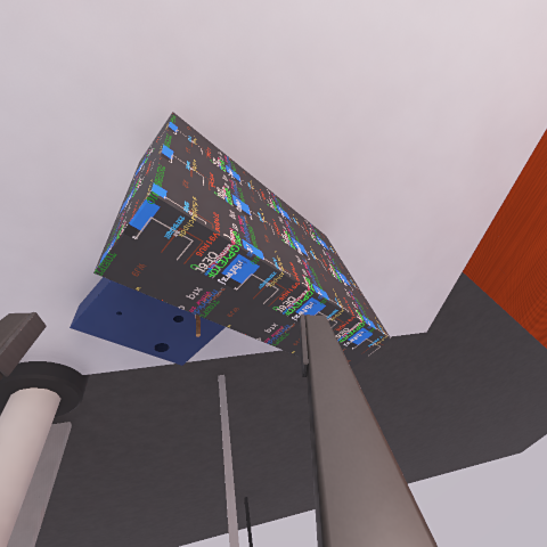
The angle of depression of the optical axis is 50°.
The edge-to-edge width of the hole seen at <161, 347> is 15 millimetres.
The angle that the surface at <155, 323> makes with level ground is 0°.
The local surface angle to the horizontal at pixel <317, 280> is 90°.
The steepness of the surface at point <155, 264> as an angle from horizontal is 0°.
